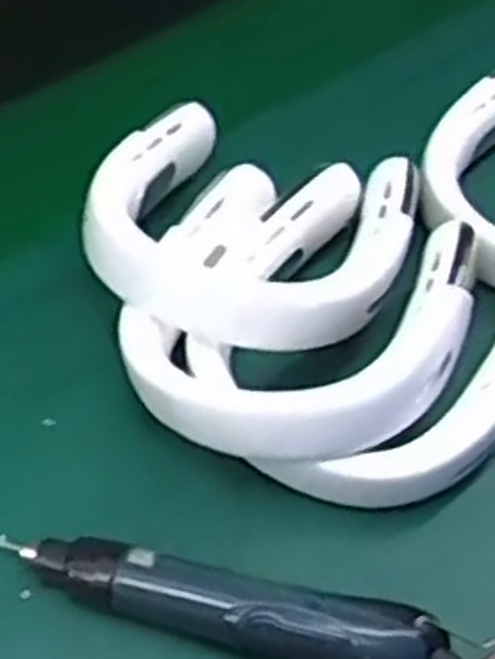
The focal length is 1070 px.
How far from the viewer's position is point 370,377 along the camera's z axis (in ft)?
1.873

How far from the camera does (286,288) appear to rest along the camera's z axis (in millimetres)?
638

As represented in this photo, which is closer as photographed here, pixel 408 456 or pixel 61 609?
pixel 61 609

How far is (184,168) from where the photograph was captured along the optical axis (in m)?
0.716

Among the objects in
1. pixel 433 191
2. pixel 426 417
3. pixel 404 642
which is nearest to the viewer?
pixel 404 642

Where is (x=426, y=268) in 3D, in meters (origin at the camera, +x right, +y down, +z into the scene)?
(0.106, -0.036, 0.635)

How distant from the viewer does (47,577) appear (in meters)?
0.552

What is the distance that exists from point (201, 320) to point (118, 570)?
6.26 inches

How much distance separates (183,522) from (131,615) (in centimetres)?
8.8

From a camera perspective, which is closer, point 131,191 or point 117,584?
point 117,584

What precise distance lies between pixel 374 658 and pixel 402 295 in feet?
0.746

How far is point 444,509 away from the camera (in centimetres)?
62.7

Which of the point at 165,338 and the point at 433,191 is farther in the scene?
the point at 433,191

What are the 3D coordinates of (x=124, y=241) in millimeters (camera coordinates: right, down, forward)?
(-70, -50, 613)

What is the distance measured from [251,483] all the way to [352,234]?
0.563 ft

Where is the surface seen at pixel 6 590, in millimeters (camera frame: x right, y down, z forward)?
(-126, 137, 558)

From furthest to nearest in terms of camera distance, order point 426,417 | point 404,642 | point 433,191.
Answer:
point 433,191 > point 426,417 > point 404,642

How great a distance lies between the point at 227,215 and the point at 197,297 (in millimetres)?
81

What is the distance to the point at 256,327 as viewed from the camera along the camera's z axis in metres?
0.628

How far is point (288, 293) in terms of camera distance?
2.091 ft

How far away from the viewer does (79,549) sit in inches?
21.50

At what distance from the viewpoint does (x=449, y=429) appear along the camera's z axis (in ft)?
2.031

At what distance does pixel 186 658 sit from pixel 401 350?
0.648 ft
